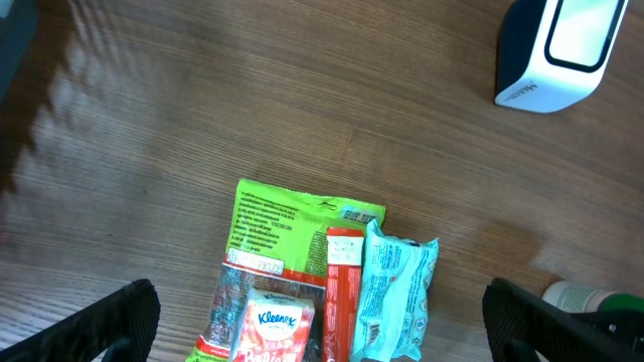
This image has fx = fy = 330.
[request] how far left or right do the fingers have to go to be in line with the pale teal plastic packet at pixel column 398, row 259
Use cm. Tell me briefly.
[reply] Best guess: 6.8 centimetres right.
[request] Compared with the jaws, is the green packet at pixel column 283, row 217 on the left or the right? Tell me briefly.
[reply] That's left.
[request] How far to go forward till I'm level with the pale teal plastic packet at pixel column 398, row 259 (cm)? Tell me briefly.
[reply] 15.8 centimetres or so.
